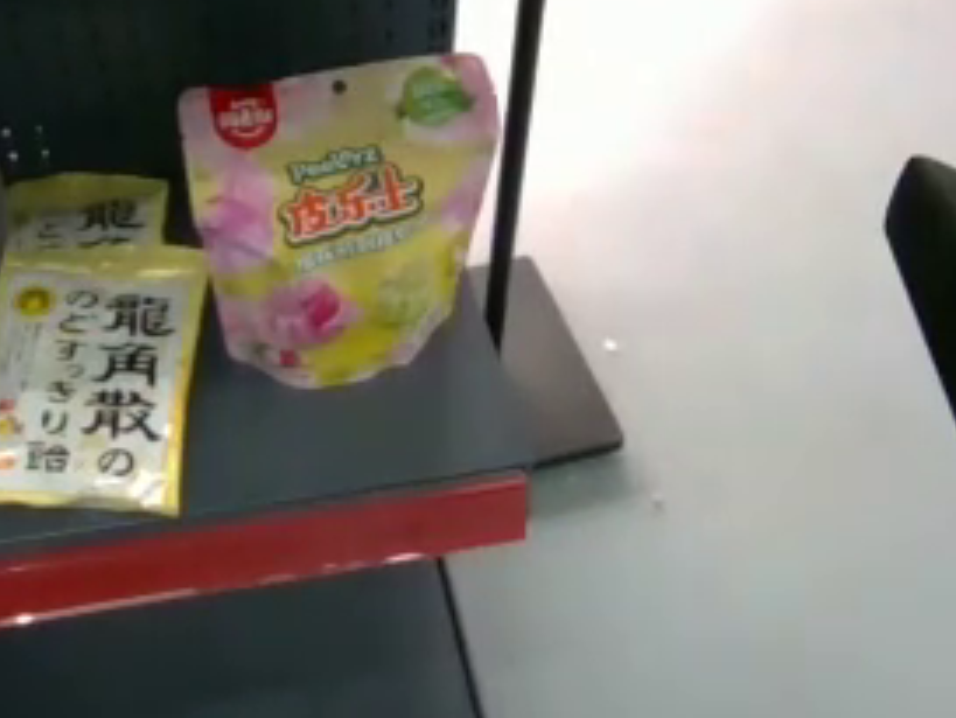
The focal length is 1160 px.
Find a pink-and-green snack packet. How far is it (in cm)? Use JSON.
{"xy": [330, 222], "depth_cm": 64.7}
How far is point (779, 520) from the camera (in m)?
1.24
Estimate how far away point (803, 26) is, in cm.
192.0
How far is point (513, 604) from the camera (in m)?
1.17
